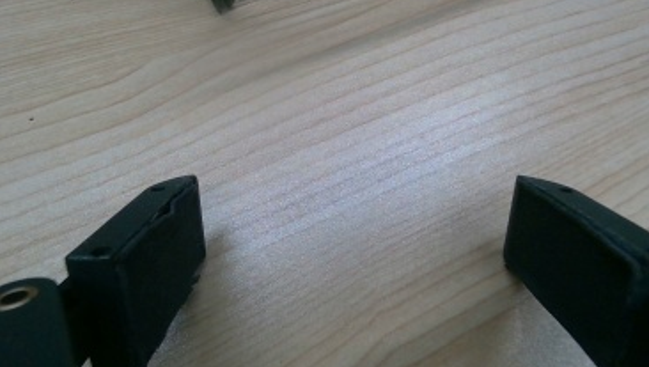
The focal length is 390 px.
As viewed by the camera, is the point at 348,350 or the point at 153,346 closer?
the point at 153,346

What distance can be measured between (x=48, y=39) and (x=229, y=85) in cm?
7.3

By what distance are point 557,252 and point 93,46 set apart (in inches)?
6.15

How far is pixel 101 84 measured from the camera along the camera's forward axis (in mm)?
128

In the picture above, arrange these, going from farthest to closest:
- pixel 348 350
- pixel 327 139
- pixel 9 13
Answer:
pixel 9 13 > pixel 327 139 > pixel 348 350

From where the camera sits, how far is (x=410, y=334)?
0.094 metres

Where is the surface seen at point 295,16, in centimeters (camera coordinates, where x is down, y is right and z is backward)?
(-6.4, -1.1, -14.5)

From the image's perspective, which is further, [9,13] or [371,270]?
[9,13]

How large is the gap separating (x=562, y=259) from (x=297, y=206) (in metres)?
0.064

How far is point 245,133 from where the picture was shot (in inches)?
4.73

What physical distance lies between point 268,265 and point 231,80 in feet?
0.215

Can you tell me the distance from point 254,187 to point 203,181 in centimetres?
1.5

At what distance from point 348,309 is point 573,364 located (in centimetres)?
5.4

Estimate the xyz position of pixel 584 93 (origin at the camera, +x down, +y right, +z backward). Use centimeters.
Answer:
(-3.1, 8.8, -13.0)

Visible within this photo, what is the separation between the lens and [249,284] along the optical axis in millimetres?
99

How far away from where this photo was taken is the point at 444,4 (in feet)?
0.490

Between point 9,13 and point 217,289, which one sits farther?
point 9,13

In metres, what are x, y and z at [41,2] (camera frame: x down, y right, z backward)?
(-0.071, -0.111, -0.147)

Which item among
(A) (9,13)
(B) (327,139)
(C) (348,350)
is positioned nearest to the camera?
(C) (348,350)

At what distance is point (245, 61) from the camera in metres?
0.134

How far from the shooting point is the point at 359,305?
97 mm

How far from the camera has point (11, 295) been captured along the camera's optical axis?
60 millimetres

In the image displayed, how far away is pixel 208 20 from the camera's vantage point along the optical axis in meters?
0.143
